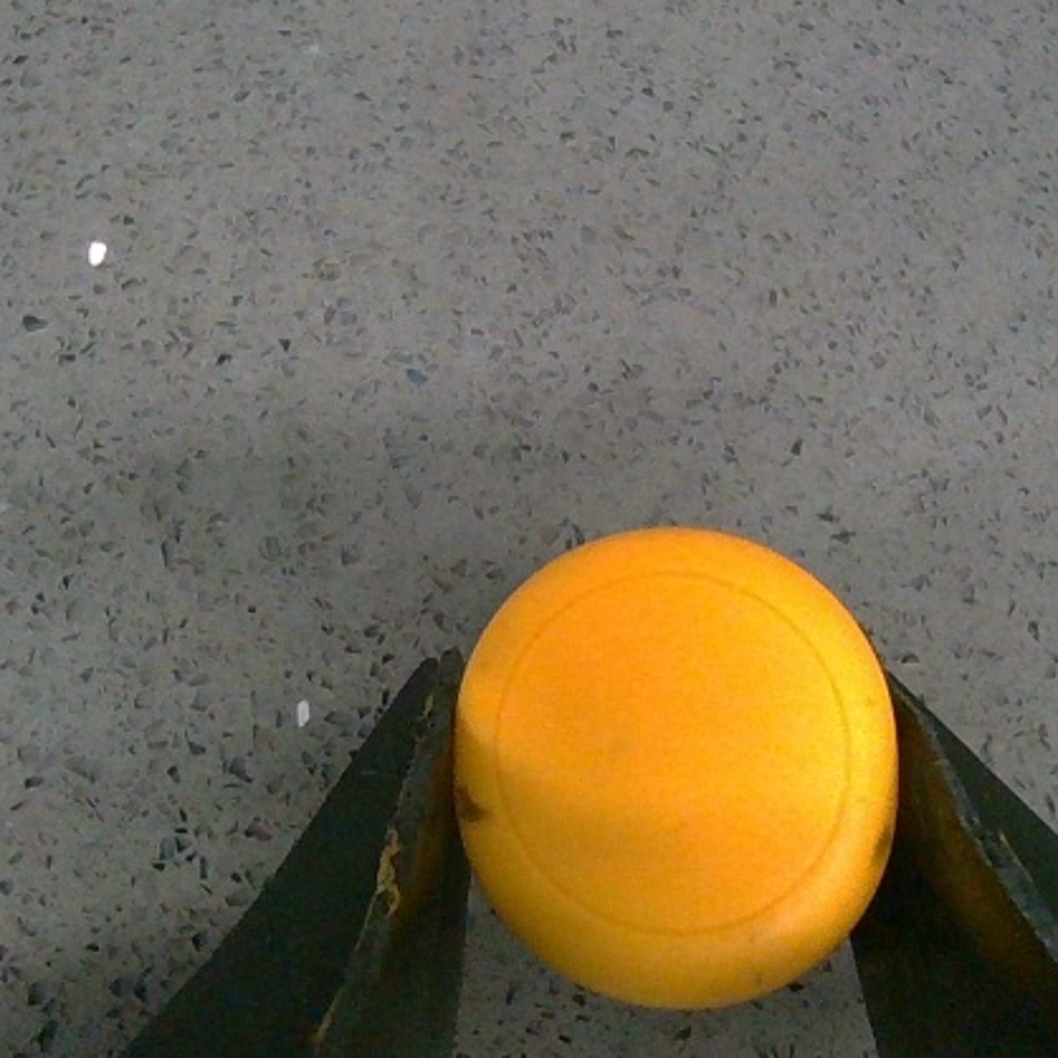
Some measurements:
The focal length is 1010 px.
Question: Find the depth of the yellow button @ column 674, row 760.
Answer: I'd say 8.0 centimetres.

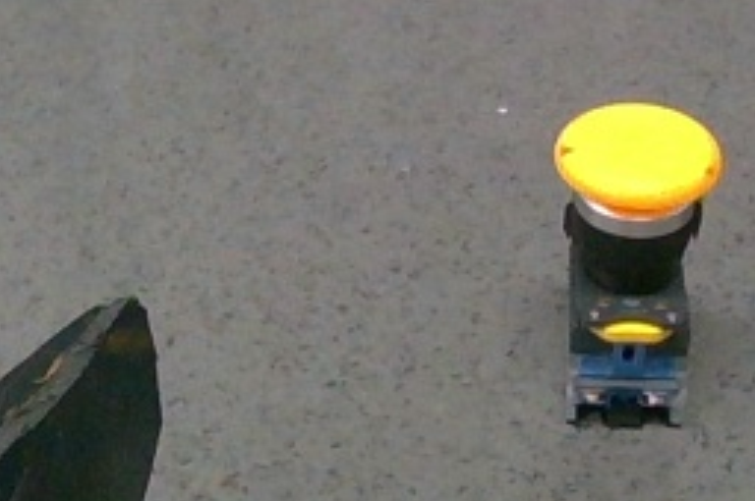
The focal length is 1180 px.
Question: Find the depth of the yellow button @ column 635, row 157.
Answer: I'd say 26.9 centimetres.

